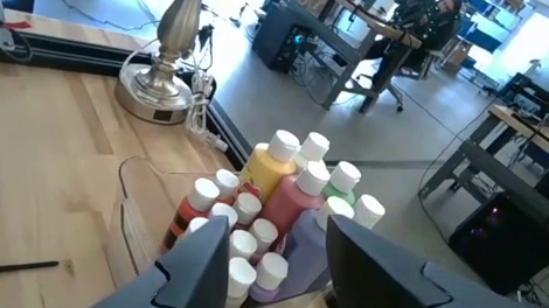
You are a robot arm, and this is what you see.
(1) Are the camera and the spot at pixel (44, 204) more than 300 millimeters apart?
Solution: Yep.
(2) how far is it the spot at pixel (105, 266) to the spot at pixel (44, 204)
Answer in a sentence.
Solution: Measured point to point, the spot at pixel (105, 266) and the spot at pixel (44, 204) are 98 millimeters apart.
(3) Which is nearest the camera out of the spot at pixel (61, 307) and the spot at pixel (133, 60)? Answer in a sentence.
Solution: Between the spot at pixel (133, 60) and the spot at pixel (61, 307), the nearer to the camera turns out to be the spot at pixel (61, 307).
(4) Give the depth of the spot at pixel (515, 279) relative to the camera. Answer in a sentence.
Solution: Seen from the camera, the spot at pixel (515, 279) lies at a depth of 2313 millimeters.
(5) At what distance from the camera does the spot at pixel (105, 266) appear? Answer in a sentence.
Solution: Judging by eye, the spot at pixel (105, 266) is 368 millimeters from the camera.
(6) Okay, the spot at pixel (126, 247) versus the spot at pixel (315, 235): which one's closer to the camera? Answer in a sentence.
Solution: Between the spot at pixel (126, 247) and the spot at pixel (315, 235), the one closer to the camera is the spot at pixel (315, 235).
